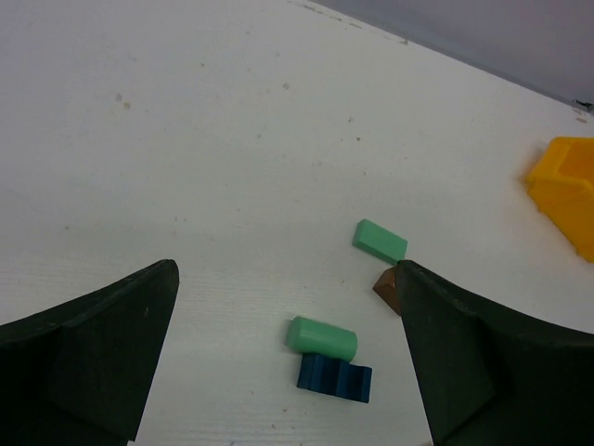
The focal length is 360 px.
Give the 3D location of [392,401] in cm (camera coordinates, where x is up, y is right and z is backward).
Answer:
(-17.6, 9.0, -36.1)

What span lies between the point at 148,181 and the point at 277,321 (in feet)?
0.58

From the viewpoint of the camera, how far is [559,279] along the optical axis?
0.52 meters

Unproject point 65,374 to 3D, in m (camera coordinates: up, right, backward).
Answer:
(-0.034, -0.054, -0.081)

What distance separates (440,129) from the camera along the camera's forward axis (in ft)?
1.68

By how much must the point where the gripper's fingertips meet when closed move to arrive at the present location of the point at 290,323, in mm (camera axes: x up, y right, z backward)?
(-66, -3, -185)

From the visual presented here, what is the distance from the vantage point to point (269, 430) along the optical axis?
30.4 centimetres

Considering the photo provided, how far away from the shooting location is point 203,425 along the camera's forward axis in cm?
28.6

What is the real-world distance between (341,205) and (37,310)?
29.1 centimetres

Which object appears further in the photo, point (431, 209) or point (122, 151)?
point (431, 209)

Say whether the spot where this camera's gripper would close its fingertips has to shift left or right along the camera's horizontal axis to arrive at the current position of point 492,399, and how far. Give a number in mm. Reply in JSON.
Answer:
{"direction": "right", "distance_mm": 47}

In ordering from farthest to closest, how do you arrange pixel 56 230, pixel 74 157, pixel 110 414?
pixel 74 157
pixel 56 230
pixel 110 414

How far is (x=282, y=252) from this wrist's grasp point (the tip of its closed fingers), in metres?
0.21

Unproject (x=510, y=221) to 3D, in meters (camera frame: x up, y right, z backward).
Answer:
(0.006, 0.300, -0.517)

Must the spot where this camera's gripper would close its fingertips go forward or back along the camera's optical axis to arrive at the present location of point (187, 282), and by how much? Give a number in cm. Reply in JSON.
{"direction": "forward", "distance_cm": 16.7}

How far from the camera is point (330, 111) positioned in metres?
0.45

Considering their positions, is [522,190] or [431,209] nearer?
[431,209]

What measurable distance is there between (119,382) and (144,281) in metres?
0.03

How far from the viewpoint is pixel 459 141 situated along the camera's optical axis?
0.52m

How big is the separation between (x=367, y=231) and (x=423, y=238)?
9.2 centimetres

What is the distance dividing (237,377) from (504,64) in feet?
2.16

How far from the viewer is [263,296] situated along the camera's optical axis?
33.8 cm

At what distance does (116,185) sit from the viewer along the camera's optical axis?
0.32 m

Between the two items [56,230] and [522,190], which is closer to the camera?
[56,230]

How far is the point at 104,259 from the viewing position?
0.30 m

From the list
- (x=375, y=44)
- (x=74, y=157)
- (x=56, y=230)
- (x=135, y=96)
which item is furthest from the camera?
(x=375, y=44)

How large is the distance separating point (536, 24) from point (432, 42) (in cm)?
15.6
